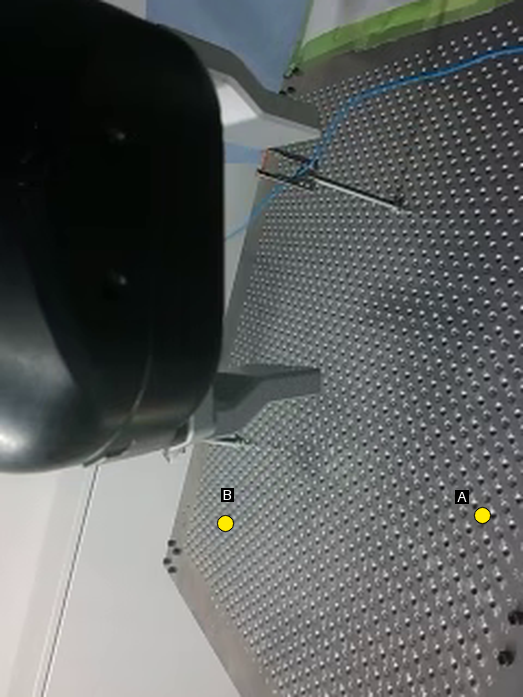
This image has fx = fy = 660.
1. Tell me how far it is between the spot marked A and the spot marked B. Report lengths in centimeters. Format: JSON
{"answer_cm": 47.3}
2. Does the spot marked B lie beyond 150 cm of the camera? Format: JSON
{"answer": false}
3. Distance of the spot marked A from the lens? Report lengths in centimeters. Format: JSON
{"answer_cm": 52.5}
